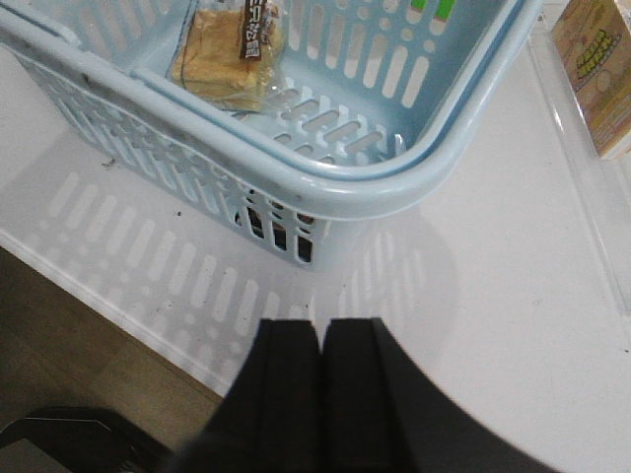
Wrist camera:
Estimate the real-world distance between the point at x=384, y=52 and the point at x=51, y=208.
A straight line from the point at x=384, y=52 to the point at x=51, y=208 would be 288 mm long.

How big is the depth gap between the point at x=384, y=52 and the point at x=500, y=446?
Measured from the camera, the point at x=384, y=52 sits behind the point at x=500, y=446 by 317 mm.

which is nearer, the point at x=321, y=169 or the point at x=345, y=113
Of the point at x=321, y=169 and the point at x=345, y=113, the camera is closer to the point at x=321, y=169.

